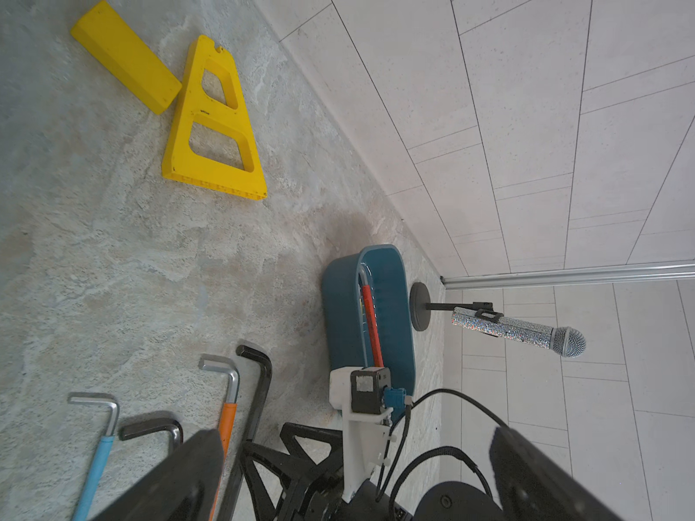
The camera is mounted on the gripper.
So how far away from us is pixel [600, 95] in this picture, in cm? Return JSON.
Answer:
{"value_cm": 38.0}
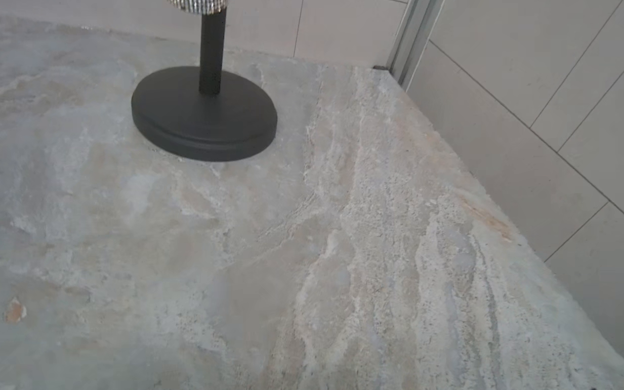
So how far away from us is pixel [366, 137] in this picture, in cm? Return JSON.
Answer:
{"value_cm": 33.8}
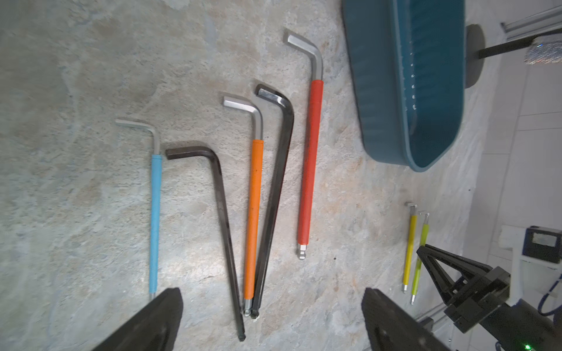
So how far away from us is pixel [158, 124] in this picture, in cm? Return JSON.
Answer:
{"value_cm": 15.1}
